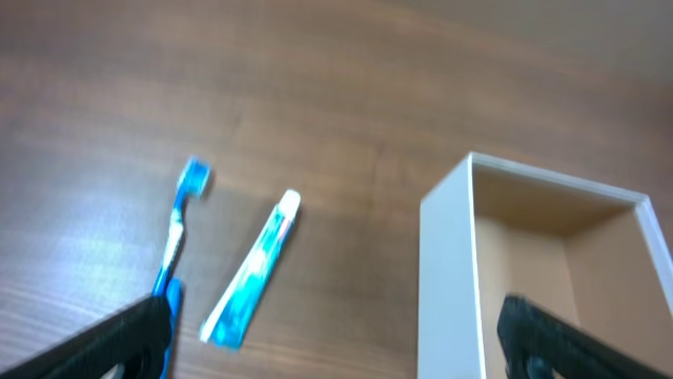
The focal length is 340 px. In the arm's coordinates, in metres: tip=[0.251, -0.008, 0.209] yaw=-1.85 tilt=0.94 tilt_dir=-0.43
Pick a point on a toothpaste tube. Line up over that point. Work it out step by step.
Toothpaste tube: at (225, 325)
Where the gripper would land: (282, 346)
Gap right in the picture ≈ -0.049 m
Gap up in the picture ≈ 0.014 m
Picture right, in the arm's axes = (cos(yaw), sin(yaw)) = (cos(-1.85), sin(-1.85)) = (-0.276, -0.961)
Picture up, in the arm's axes = (-sin(yaw), cos(yaw)) = (0.961, -0.276)
Move = gap right × picture right + gap up × picture up = -0.049 × (-0.276, -0.961) + 0.014 × (0.961, -0.276) = (0.027, 0.043) m
Target = tip + move = (0.251, -0.008) + (0.027, 0.043) = (0.278, 0.035) m
Length of the move = √(0.027² + 0.043²) = 0.051 m
Lined up already (within 0.02 m)? 0.051 ≥ 0.02, so no
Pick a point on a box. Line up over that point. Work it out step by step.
Box: at (543, 235)
Where the gripper would land: (282, 346)
Gap right in the picture ≈ 0.293 m
Gap up in the picture ≈ 0.121 m
Picture right, in the arm's axes = (cos(yaw), sin(yaw)) = (cos(-1.85), sin(-1.85)) = (-0.276, -0.961)
Picture up, in the arm's axes = (-sin(yaw), cos(yaw)) = (0.961, -0.276)
Move = gap right × picture right + gap up × picture up = 0.293 × (-0.276, -0.961) + 0.121 × (0.961, -0.276) = (0.035, -0.315) m
Target = tip + move = (0.251, -0.008) + (0.035, -0.315) = (0.286, -0.323) m
Length of the move = √(0.035² + (-0.315)²) = 0.317 m
Lined up already (within 0.02 m)? 0.317 ≥ 0.02, so no
